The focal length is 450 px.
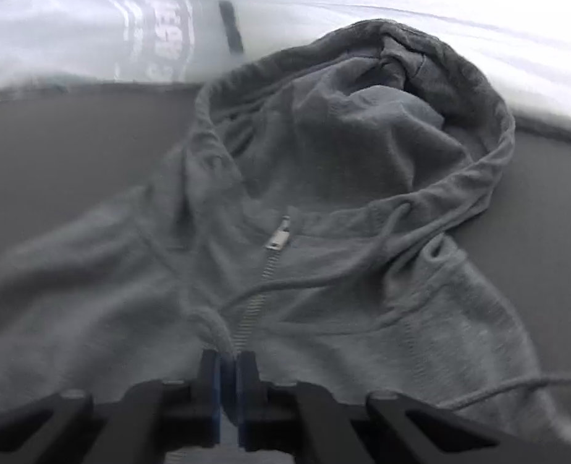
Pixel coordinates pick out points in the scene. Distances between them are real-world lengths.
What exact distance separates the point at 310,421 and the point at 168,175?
267mm

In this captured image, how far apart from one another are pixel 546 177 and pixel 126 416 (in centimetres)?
35.6

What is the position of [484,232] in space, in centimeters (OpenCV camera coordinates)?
(13.7, 0.0, 29.5)

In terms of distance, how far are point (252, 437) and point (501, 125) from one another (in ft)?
1.02

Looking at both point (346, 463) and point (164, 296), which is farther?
point (164, 296)

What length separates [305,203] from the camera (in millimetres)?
313

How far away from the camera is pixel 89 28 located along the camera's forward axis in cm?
40.7

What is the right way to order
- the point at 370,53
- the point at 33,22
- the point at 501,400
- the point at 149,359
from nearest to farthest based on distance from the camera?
the point at 501,400
the point at 149,359
the point at 370,53
the point at 33,22

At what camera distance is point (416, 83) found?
342 millimetres

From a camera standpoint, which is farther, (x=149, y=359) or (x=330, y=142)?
(x=330, y=142)

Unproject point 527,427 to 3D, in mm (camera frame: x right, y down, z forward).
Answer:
(119, 91, 184)

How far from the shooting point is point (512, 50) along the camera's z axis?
268mm

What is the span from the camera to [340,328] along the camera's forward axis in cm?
24.4

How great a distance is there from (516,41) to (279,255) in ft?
0.71

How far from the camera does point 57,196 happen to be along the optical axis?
365 mm

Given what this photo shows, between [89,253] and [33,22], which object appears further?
[33,22]

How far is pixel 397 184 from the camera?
0.30 metres

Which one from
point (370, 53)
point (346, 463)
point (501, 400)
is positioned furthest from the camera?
point (370, 53)

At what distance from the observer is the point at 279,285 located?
0.869ft

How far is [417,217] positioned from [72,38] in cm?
39.9

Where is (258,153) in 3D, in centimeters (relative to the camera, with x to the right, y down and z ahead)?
(-2.0, -5.9, 33.7)

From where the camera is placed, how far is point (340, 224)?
0.937ft

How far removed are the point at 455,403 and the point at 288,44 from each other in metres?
0.32
